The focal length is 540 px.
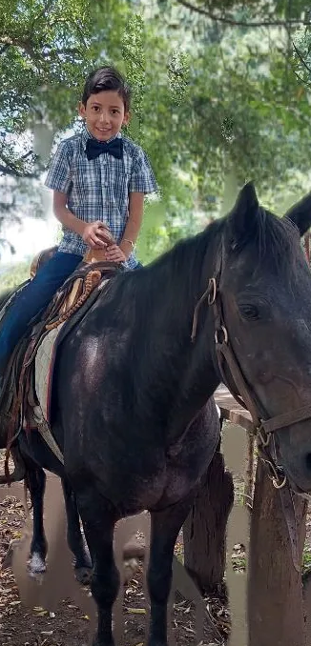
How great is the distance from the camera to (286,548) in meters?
2.89

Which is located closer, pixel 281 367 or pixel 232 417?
pixel 281 367

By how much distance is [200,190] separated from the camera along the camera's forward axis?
7648 millimetres

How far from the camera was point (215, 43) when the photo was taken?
8317 mm

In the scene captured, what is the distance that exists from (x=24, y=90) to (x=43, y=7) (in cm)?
134

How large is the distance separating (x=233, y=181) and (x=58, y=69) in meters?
4.94

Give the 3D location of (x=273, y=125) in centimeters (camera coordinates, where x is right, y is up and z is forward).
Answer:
(168, 283, 787)

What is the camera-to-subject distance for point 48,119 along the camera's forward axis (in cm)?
916

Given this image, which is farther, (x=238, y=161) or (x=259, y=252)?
(x=238, y=161)

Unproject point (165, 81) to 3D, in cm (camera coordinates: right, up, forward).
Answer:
(16, 388, 879)

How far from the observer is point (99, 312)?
2554 millimetres

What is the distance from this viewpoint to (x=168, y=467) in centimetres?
238

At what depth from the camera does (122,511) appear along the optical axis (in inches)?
97.5

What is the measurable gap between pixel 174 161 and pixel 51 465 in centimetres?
581

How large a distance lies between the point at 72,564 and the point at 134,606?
67 centimetres

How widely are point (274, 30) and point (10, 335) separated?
541 cm

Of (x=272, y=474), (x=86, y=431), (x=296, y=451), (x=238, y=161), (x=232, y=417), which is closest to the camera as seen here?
(x=296, y=451)

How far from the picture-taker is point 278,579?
2893mm

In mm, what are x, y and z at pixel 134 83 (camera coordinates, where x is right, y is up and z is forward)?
(-335, 3715, 8471)

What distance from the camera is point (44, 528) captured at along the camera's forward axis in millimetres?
4350

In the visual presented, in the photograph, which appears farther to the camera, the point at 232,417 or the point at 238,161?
the point at 238,161

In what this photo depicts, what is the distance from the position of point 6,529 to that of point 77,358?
2.63 m

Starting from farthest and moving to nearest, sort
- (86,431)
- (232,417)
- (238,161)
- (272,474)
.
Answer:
(238,161), (232,417), (86,431), (272,474)
